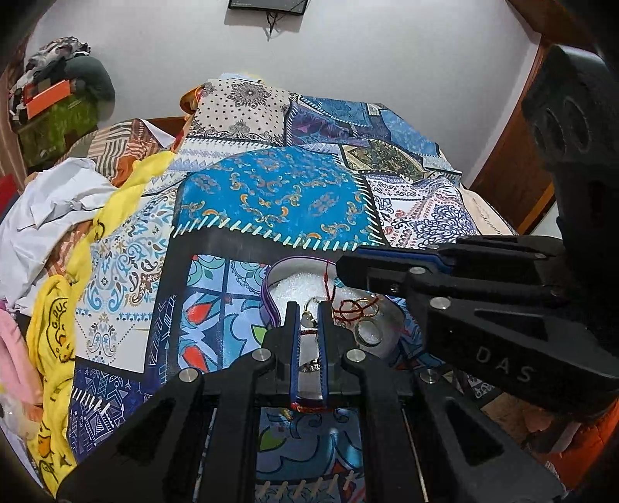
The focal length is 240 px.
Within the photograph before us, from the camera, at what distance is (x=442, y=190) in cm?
29.9

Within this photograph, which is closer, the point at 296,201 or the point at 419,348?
the point at 419,348

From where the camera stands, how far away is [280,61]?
3.345 feet

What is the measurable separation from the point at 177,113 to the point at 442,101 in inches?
71.04

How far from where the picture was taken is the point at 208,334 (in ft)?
0.471

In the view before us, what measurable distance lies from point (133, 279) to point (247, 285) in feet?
0.371

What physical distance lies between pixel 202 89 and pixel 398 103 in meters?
1.358

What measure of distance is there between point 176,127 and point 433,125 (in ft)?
5.597

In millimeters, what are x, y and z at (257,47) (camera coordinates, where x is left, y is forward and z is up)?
(289, 925, 1102)

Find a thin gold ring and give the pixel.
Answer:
[371, 304]

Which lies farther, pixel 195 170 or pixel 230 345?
pixel 195 170

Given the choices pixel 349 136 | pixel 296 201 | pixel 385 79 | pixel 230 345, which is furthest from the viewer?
pixel 385 79

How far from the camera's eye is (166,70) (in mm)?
867

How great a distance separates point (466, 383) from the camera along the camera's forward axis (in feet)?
0.368

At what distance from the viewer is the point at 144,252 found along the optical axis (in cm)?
18.1

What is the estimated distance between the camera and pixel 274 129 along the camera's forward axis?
0.482 metres

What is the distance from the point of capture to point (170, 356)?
0.127 m

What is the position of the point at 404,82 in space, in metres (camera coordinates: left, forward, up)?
(-0.620, 1.187, 1.096)

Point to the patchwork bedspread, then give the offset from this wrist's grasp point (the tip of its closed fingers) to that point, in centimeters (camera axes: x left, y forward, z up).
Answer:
[271,194], offset (4.3, 12.5, 9.6)
